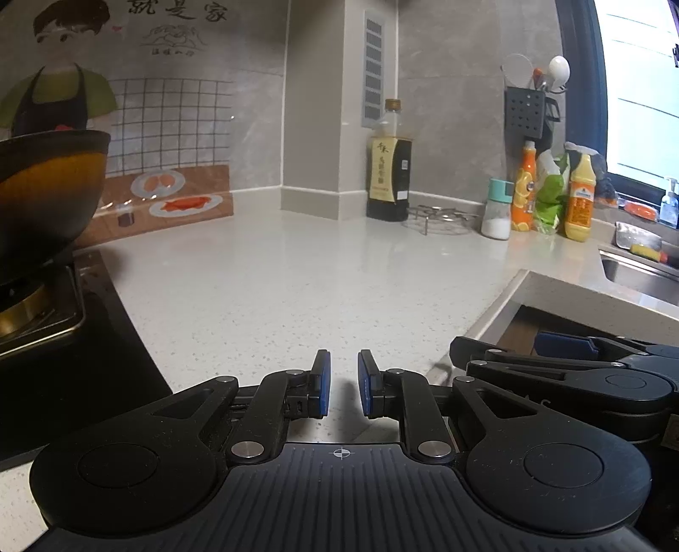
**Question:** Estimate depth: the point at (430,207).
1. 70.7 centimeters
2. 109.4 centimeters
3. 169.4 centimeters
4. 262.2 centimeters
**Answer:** 1

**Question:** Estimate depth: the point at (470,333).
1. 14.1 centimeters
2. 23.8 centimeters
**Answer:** 2

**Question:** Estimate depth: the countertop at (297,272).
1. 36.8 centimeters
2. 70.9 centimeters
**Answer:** 1

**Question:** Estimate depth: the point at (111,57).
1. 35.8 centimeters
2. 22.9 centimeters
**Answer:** 1

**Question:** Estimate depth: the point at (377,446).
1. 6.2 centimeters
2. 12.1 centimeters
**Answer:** 1

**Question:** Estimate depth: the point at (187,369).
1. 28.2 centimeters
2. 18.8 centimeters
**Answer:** 2

